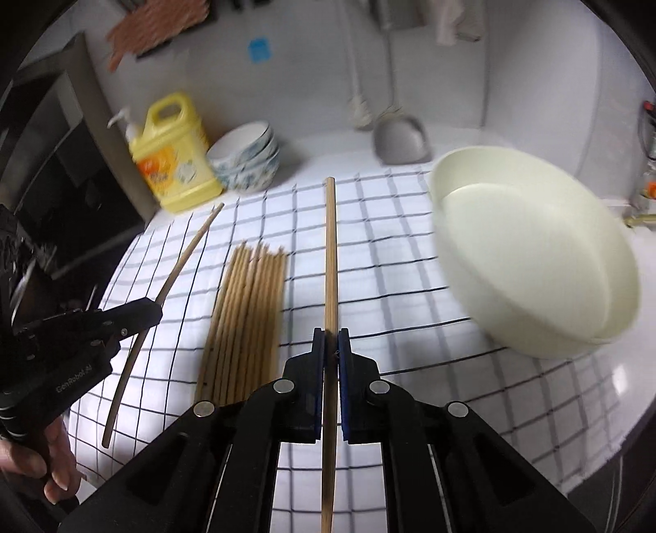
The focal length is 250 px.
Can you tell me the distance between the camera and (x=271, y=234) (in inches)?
12.85

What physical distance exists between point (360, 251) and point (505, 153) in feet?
0.848

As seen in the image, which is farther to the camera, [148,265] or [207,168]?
[207,168]

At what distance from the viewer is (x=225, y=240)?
1.108ft

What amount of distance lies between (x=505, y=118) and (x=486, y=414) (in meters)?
0.496

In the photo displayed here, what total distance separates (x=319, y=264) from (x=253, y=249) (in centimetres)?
9.8

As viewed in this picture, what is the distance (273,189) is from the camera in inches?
15.83

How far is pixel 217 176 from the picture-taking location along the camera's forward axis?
359mm

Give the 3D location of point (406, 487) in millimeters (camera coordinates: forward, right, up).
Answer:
(40, 18, -47)

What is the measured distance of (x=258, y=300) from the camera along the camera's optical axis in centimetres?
26.3

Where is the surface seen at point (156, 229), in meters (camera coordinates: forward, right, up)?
(0.384, -0.320, 0.093)

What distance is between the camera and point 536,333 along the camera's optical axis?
134mm

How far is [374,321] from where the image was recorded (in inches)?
9.09

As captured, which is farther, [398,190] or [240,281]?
[398,190]

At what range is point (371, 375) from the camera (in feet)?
0.289

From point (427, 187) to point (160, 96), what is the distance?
49.6cm

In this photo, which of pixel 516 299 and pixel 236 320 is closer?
pixel 516 299

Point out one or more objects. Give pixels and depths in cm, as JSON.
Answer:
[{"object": "grey scoop", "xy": [400, 140], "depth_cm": 34.8}, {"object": "white checked cloth", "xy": [390, 263], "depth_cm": 26.8}, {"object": "cream oval tub", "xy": [533, 254], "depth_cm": 21.4}, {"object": "yellow detergent jug", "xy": [172, 156], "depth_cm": 32.7}]
